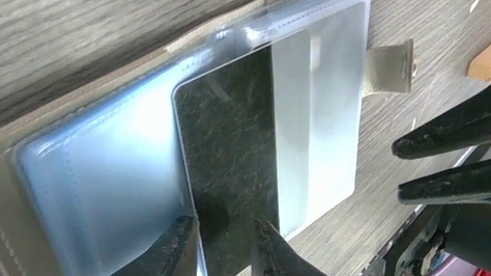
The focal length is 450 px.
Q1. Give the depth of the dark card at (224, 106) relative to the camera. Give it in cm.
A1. Its depth is about 13.2 centimeters.

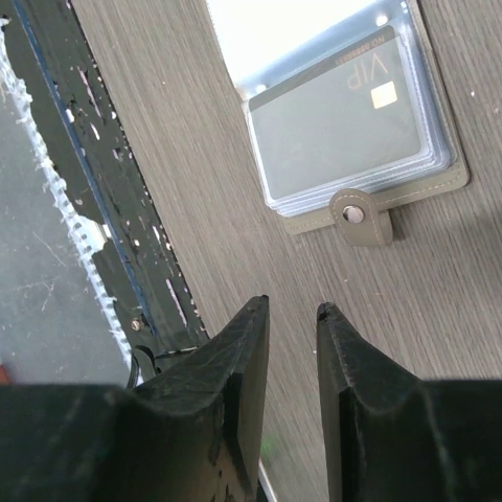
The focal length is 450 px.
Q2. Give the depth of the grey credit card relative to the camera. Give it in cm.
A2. Its depth is about 20.5 centimeters.

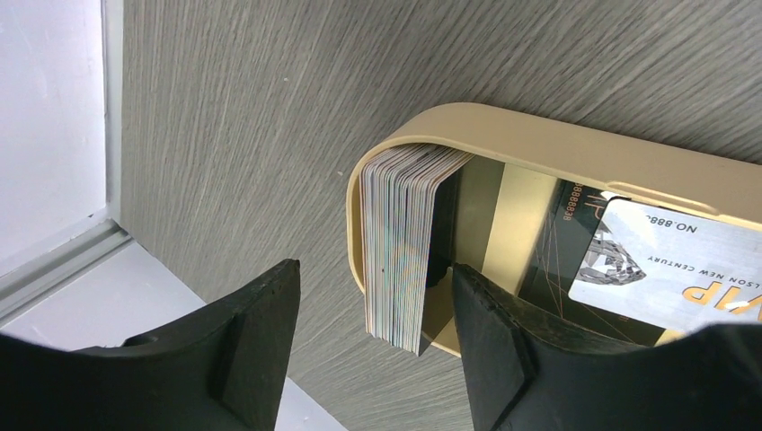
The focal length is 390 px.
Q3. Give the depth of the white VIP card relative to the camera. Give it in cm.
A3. Its depth is about 14.5 centimeters.

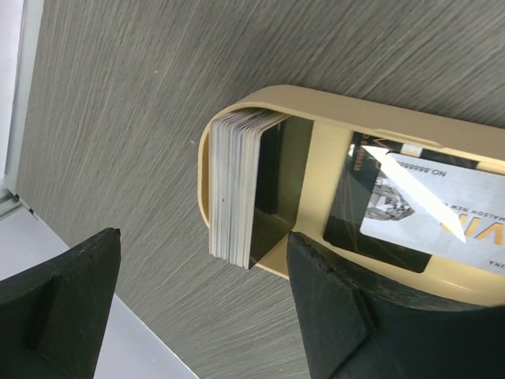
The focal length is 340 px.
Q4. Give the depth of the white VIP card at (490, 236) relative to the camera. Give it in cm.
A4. Its depth is about 16.8 centimeters.

